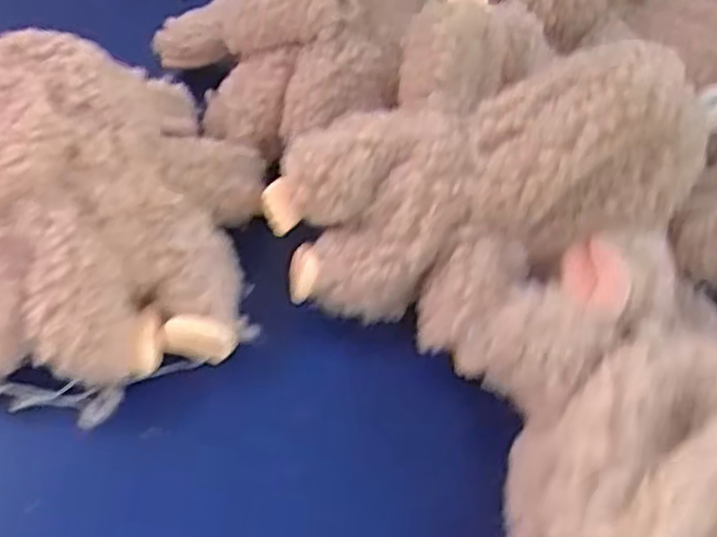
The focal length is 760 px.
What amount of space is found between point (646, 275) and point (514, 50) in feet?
0.296

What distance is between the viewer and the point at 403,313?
10.05 inches

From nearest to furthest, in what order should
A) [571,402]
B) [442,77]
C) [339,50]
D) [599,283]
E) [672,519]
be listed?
[672,519]
[571,402]
[599,283]
[442,77]
[339,50]

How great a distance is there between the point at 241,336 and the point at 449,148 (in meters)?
0.087

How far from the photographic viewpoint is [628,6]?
0.290 metres

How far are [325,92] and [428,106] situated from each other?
0.042 meters

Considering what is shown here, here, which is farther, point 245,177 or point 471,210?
point 245,177

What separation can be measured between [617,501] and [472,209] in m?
0.095

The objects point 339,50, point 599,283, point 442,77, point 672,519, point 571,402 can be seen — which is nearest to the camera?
point 672,519

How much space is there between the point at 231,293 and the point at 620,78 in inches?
5.20

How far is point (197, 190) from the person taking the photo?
0.249 m

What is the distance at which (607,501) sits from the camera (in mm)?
172

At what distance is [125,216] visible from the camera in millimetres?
228

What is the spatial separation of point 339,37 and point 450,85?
5.0 cm

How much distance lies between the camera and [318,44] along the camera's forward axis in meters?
0.270

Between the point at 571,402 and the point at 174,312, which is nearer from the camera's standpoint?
the point at 571,402

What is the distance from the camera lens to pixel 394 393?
0.777 feet

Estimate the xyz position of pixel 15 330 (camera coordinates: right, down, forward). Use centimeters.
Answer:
(-10.0, 1.8, 21.7)

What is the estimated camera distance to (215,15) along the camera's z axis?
0.979ft

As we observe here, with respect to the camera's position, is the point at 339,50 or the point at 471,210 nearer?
the point at 471,210

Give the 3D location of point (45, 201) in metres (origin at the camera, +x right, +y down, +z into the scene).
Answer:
(-0.091, -0.019, 0.216)

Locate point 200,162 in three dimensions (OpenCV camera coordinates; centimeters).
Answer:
(-5.3, -3.6, 25.2)

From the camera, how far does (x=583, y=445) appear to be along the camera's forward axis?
0.182 m
